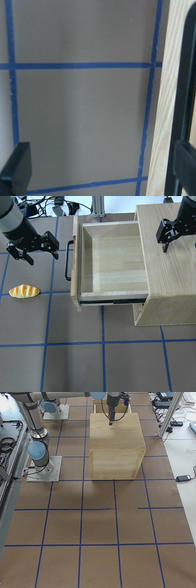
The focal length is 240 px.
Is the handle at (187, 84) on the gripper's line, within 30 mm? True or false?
false

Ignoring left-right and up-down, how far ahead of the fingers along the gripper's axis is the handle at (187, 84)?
approximately 10 mm

